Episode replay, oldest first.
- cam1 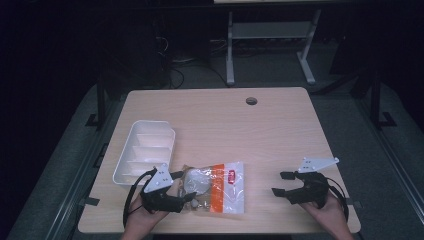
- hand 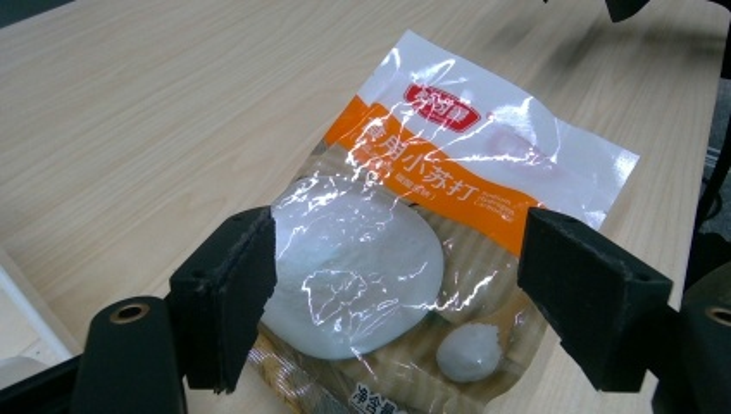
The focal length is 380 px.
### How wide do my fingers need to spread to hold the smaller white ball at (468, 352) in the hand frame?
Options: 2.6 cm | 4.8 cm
2.6 cm

